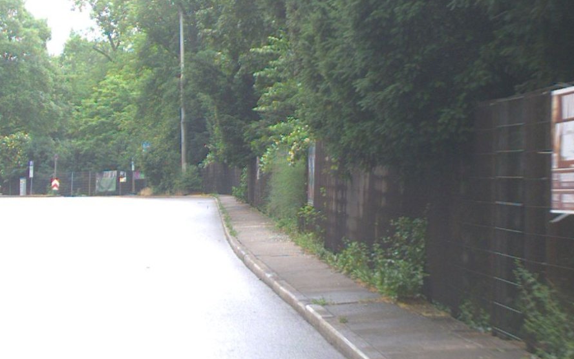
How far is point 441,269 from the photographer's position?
2299 cm

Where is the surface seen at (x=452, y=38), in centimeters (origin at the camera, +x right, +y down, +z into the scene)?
(141, -120, 1901)

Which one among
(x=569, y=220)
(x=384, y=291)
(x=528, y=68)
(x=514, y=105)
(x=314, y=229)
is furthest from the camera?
(x=314, y=229)

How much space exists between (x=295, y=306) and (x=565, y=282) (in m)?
9.32

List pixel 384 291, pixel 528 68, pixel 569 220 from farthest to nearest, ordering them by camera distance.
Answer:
pixel 384 291 → pixel 528 68 → pixel 569 220

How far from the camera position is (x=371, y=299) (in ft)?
76.9

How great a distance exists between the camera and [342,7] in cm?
2263

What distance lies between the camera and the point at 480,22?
19518 mm

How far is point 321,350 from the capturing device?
1880 centimetres

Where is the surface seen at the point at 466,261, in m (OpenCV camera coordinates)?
(1.66, 0.75, 20.60)

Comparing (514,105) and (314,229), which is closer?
(514,105)

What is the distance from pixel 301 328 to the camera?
21.3 meters

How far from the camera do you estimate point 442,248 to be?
75.8ft

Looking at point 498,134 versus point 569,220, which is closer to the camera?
point 569,220

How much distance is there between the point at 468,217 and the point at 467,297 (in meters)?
0.75

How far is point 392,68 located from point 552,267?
350cm

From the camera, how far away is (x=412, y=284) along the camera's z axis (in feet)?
73.6

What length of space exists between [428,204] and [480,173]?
15.5 ft

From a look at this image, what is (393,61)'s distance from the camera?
19.0 m

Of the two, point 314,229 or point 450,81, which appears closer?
point 450,81

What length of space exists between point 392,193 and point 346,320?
8.49 m

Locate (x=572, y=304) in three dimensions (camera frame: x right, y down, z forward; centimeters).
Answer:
(190, 83, 1487)

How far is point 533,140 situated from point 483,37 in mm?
2263
